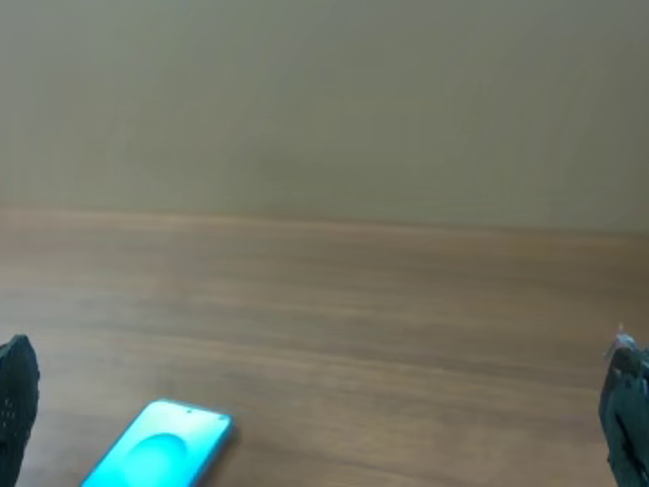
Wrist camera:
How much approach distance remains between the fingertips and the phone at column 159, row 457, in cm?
The phone at column 159, row 457 is 18.6 centimeters ahead.
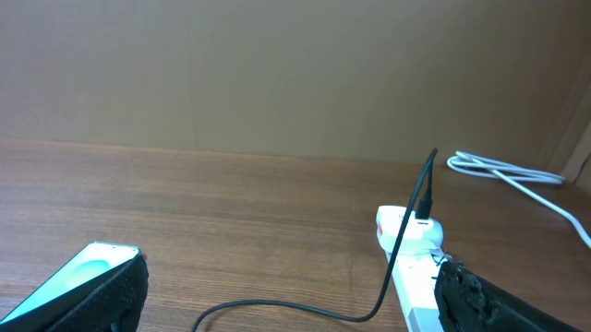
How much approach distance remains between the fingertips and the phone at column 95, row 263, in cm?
The phone at column 95, row 263 is 18.1 centimeters ahead.
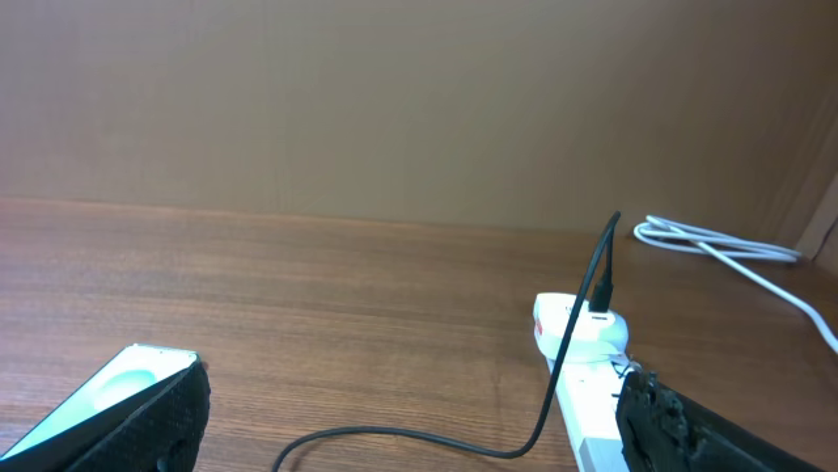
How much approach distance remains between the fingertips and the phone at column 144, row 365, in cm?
The phone at column 144, row 365 is 19.1 centimeters ahead.
